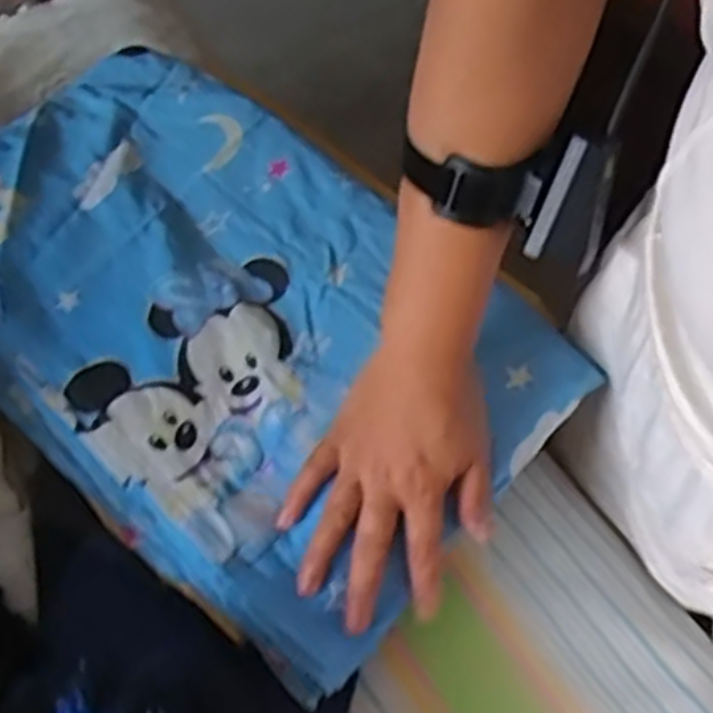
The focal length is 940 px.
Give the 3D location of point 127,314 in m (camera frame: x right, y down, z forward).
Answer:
(-0.156, -0.029, 0.628)

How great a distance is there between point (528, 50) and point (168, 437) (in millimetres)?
315

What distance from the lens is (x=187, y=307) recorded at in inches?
24.75

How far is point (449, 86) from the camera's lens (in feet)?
1.49

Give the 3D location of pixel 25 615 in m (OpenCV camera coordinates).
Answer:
(-0.194, 0.151, 0.550)

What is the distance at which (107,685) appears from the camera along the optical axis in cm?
48.9

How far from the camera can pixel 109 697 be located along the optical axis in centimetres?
48.6

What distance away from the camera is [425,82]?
18.43 inches

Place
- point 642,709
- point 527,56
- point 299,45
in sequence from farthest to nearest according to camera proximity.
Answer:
1. point 299,45
2. point 642,709
3. point 527,56

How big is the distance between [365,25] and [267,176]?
1.39 meters

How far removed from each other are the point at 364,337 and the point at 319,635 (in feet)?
0.62

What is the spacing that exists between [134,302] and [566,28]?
341mm

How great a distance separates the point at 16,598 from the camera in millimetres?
557

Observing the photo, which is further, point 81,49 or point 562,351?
point 81,49

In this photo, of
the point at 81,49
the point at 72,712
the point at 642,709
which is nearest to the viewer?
the point at 72,712

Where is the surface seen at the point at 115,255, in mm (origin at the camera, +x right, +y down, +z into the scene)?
(-173, -72, 656)

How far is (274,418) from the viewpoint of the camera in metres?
0.59

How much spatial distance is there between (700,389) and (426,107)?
188mm

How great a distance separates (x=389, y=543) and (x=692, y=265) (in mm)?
265

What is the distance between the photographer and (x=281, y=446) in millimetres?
590

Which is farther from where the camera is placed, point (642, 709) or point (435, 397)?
point (642, 709)

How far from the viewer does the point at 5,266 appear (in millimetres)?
637

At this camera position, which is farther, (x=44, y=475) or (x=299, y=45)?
(x=299, y=45)
